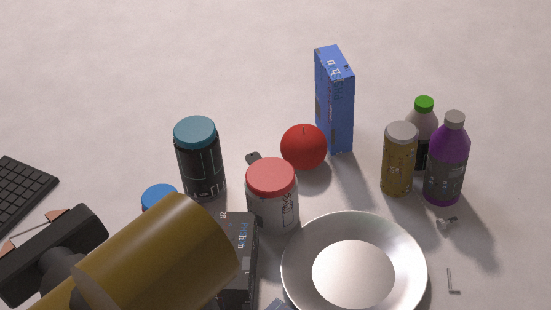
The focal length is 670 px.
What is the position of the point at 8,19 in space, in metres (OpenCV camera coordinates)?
(-0.625, -0.316, 1.558)

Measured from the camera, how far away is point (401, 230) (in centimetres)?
103.7

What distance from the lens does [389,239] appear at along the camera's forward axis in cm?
103.6

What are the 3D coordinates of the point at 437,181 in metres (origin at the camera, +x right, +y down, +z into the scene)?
(0.257, 0.042, 1.055)

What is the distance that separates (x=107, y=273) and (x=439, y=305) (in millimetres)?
576

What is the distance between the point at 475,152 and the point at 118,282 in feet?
2.641

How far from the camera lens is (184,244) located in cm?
56.6

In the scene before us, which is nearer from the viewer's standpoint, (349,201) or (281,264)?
(281,264)

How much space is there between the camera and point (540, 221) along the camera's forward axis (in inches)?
41.68

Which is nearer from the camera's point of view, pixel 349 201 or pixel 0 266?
pixel 0 266

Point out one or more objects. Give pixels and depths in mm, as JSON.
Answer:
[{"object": "bolt", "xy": [443, 222], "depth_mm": 1045}, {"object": "hex key", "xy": [449, 282], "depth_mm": 983}, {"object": "bottle", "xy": [446, 160], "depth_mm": 1017}, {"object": "can", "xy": [398, 158], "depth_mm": 1038}]

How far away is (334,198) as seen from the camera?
1117 mm

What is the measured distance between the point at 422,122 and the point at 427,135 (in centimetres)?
2.4

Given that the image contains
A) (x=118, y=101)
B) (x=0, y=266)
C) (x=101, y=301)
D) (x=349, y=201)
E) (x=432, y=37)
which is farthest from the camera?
(x=432, y=37)

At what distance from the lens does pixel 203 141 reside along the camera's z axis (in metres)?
1.026

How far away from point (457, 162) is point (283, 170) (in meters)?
0.266

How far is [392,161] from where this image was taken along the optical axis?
104.8cm

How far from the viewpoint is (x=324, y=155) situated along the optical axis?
113.7cm
